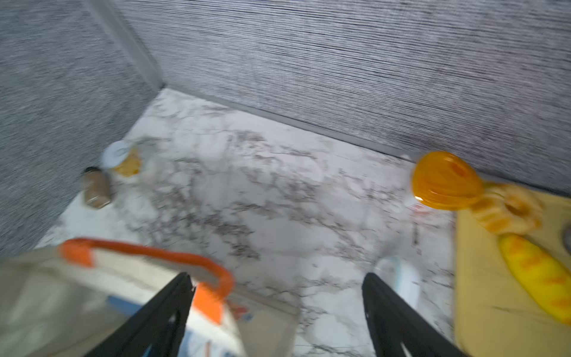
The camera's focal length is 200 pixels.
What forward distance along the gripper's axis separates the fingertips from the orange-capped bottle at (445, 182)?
About 222mm, forward only.
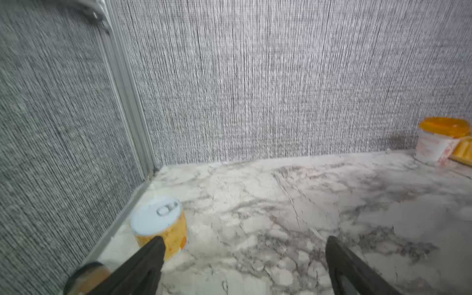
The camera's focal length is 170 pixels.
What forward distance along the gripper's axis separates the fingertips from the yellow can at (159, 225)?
About 104mm, forward only.
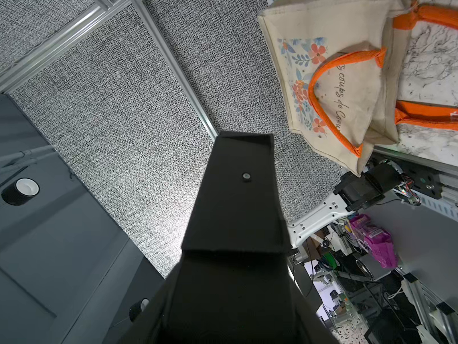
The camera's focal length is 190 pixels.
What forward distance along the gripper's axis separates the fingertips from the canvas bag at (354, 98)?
About 340mm, forward only.
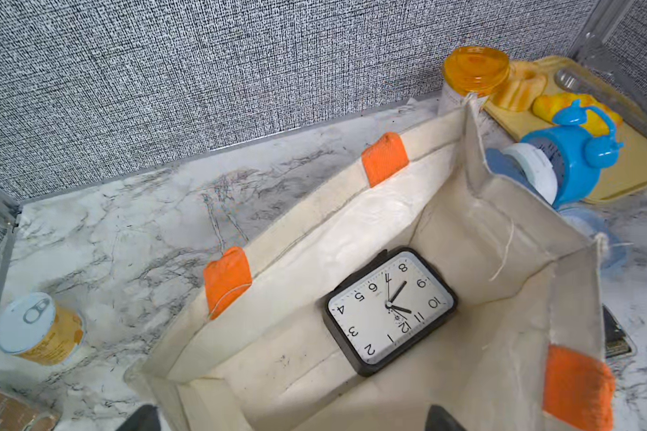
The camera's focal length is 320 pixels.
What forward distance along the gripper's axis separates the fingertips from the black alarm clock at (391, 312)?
About 261mm, forward only.
